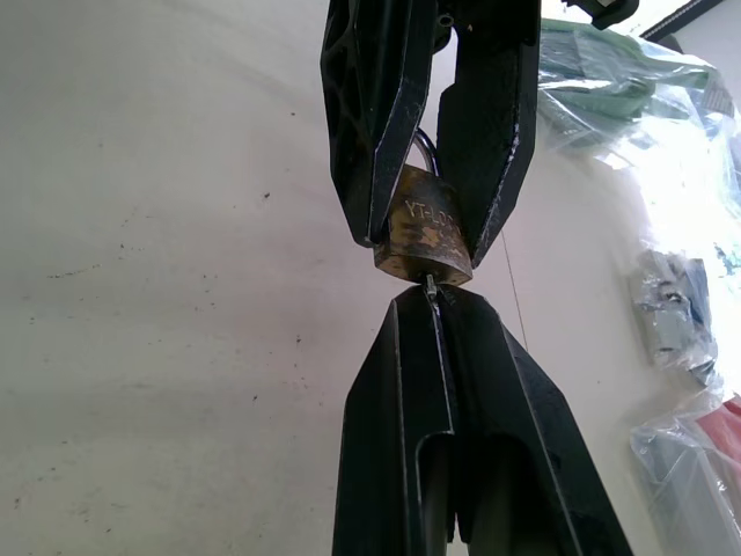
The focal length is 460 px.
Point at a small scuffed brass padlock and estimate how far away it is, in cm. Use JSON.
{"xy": [423, 243], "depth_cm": 9.0}
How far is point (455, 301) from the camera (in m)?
0.08
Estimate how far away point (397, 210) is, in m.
0.09
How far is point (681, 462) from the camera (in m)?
0.28
